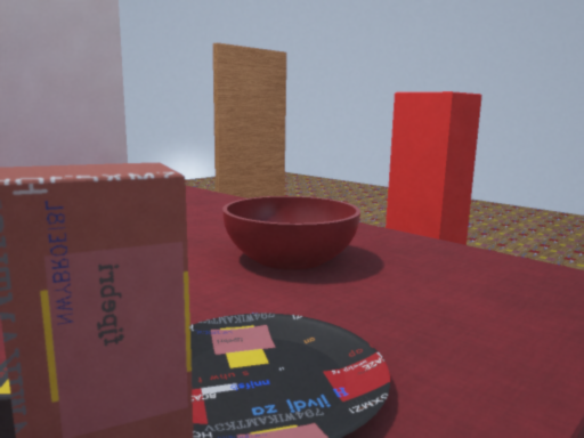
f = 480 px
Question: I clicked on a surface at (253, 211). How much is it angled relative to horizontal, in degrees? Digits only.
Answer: 78

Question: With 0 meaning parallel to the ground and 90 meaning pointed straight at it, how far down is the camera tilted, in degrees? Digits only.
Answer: 13

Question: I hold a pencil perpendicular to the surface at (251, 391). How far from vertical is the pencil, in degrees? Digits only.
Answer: 0

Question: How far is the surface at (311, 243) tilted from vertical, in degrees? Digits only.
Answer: 18

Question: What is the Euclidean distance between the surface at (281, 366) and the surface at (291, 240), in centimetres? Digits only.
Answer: 18

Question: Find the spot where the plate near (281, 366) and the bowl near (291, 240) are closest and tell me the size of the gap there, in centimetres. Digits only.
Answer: 11

